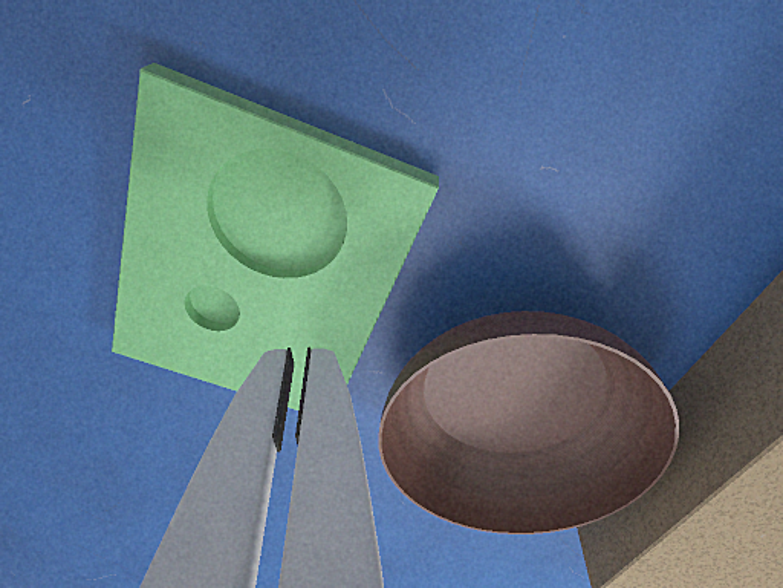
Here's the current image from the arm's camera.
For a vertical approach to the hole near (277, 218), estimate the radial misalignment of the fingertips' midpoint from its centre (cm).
Approximately 2.8 centimeters
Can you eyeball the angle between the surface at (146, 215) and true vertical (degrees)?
Approximately 90°
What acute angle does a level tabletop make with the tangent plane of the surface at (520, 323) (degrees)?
Approximately 82°
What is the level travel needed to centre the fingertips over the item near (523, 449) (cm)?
Approximately 8.4 centimeters
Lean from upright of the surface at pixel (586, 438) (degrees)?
Approximately 50°
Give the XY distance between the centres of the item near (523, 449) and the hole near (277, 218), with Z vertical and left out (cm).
Approximately 11.0 centimeters
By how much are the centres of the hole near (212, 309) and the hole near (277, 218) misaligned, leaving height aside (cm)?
Approximately 4.5 centimeters
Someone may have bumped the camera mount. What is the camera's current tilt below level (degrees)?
Approximately 56°
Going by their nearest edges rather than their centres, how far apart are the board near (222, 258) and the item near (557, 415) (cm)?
Approximately 1.7 centimeters
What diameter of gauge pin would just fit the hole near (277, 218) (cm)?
Approximately 4.4 centimeters
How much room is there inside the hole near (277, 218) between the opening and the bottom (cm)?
Approximately 0.5 centimeters
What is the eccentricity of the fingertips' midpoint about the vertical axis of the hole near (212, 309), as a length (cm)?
Approximately 4.2 centimeters
